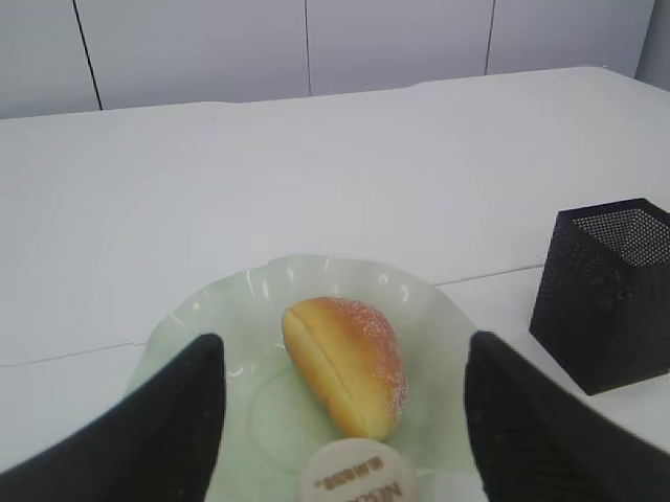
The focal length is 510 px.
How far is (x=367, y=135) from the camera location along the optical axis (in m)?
0.78

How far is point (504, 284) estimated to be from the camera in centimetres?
46.5

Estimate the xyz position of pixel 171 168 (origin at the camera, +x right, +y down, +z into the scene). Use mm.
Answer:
(-220, -86, 689)

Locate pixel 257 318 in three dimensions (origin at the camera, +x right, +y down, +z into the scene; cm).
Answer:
(-6.0, 6.4, 38.8)

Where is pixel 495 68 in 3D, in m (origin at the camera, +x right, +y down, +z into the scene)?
(0.352, -0.365, 1.144)

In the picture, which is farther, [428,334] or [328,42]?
[328,42]

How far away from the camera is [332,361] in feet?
1.04

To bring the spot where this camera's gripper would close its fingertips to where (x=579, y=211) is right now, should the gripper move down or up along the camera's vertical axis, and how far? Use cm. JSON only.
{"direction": "up", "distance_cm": 4.7}

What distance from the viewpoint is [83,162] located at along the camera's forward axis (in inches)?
27.99

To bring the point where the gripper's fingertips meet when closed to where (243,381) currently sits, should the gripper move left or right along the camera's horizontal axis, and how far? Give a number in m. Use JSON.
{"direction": "left", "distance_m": 0.068}

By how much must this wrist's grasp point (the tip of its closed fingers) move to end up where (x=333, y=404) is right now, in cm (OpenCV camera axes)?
(-0.4, 7.0, 18.8)

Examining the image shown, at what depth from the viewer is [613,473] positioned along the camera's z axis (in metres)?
0.07

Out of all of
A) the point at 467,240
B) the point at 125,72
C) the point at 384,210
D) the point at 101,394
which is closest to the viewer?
the point at 101,394

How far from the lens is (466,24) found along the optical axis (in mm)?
1075

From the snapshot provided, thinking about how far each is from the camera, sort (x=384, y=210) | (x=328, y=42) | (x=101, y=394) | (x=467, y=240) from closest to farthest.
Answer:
(x=101, y=394) < (x=467, y=240) < (x=384, y=210) < (x=328, y=42)

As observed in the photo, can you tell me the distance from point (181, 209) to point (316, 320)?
12.45 inches

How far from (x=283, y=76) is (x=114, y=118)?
33.2 cm

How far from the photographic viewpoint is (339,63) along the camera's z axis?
1.05 m

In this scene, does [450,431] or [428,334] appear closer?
[450,431]

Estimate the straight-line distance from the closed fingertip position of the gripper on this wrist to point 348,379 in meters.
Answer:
0.19

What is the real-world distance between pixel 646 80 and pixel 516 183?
2.773 ft

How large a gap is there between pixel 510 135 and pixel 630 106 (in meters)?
0.26

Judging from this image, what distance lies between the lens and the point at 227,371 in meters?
0.36

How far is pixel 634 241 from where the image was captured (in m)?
0.38

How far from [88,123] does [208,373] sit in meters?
0.86

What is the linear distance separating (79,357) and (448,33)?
95.2cm
